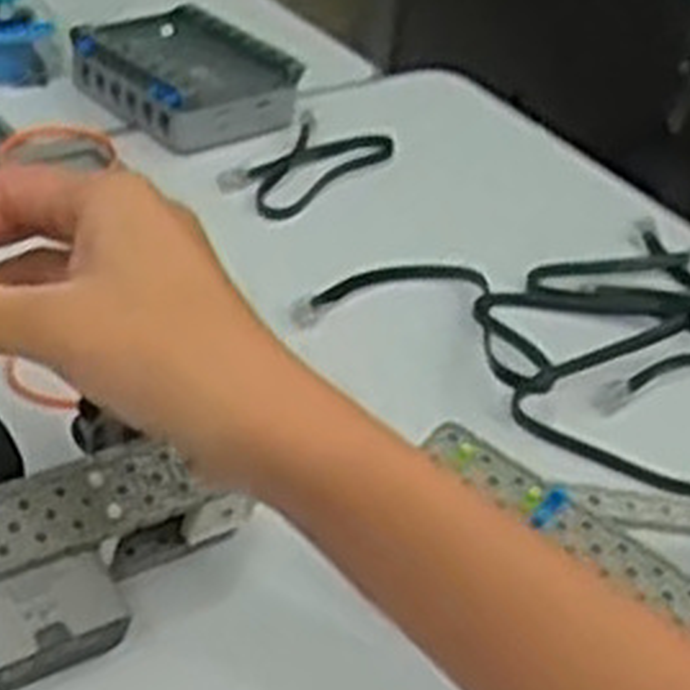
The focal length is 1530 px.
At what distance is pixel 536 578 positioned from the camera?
1.292 ft

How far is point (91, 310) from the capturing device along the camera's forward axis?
0.408 meters

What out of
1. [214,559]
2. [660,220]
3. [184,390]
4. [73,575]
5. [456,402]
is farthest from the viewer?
[660,220]

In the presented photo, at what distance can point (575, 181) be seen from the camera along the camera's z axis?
0.774m

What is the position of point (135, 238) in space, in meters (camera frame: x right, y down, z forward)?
(-0.058, -0.029, 0.415)

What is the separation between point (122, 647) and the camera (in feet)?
1.561

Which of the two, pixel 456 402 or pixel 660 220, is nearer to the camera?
pixel 456 402

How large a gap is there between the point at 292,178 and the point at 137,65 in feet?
0.322

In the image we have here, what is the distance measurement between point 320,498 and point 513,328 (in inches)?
10.22

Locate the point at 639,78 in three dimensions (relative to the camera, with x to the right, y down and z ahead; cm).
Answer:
(22.3, -20.3, 118.3)

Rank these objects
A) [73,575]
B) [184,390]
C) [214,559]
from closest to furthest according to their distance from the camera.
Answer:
[184,390] → [73,575] → [214,559]

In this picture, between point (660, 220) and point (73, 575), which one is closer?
point (73, 575)

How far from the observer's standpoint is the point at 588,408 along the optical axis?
0.624 metres

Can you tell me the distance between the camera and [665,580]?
0.490 m

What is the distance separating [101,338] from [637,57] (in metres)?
0.843

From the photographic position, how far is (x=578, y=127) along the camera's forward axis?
129.8cm

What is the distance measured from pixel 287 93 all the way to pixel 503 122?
0.120m

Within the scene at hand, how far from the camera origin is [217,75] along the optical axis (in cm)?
75.9

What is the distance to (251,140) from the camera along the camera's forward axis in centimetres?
75.1

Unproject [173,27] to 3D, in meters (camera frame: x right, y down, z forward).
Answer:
(-0.092, -0.172, 0.817)

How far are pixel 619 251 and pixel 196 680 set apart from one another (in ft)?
1.155

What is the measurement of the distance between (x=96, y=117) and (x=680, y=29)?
1.650ft
